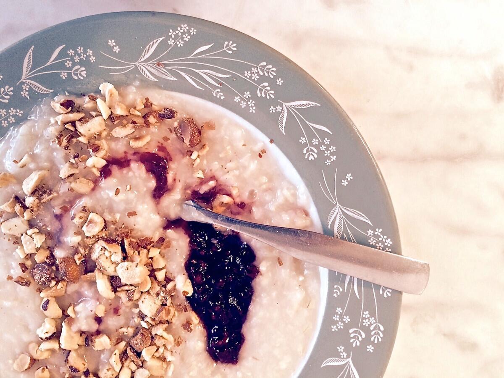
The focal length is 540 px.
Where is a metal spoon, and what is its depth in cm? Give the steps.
Position in the image: (326, 251)
Edge pixels: (183, 208), (427, 279)
Apparent size = √((427 - 183)² + (279 - 208)²) = 254 px
Actual size ≈ 11.1 cm
Depth = focal length · actual size / apparent size = 540 · 11.1 / 254 = 23.6 cm
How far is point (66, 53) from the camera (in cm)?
23.6
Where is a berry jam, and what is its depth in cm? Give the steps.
Position in the image: (221, 287)
Edge pixels: (211, 226), (229, 363)
Apparent size = √((229 - 211)² + (363 - 226)²) = 138 px
Actual size ≈ 6.5 cm
Depth = focal length · actual size / apparent size = 540 · 6.5 / 138 = 25.4 cm
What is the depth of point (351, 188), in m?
0.240
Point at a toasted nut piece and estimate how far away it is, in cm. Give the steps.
Position in the image: (131, 272)
Edge pixels: (116, 270), (148, 274)
Apparent size = √((148 - 116)² + (274 - 270)²) = 32 px
Actual size ≈ 1.4 cm
Depth = focal length · actual size / apparent size = 540 · 1.4 / 32 = 23.6 cm
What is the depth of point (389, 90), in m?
0.262
